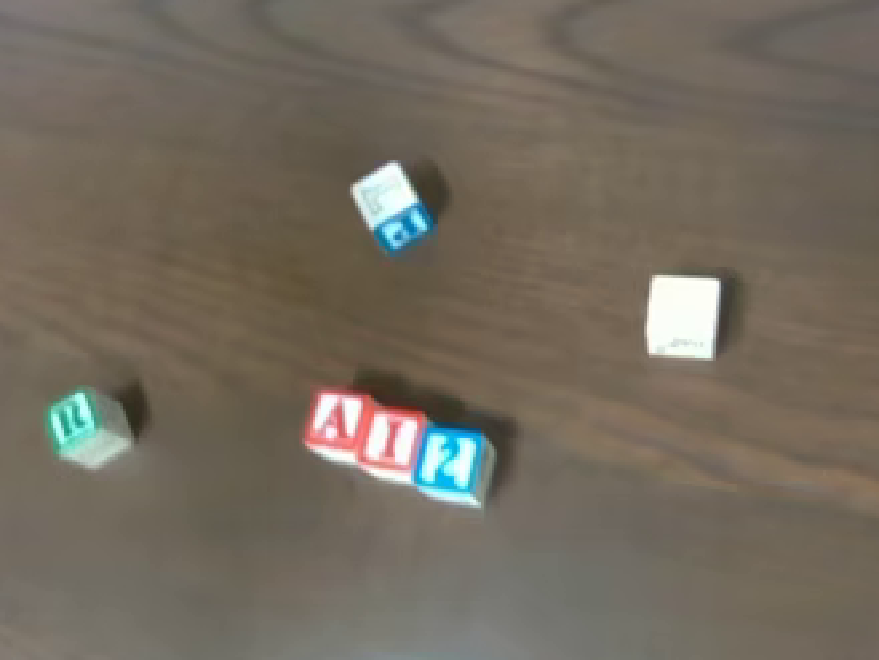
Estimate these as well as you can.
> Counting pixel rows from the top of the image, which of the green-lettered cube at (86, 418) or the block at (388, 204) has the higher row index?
The green-lettered cube.
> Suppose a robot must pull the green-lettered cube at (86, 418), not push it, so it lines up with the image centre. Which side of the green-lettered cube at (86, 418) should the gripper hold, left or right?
Right.
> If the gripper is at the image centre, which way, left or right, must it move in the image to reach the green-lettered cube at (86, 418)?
Left.
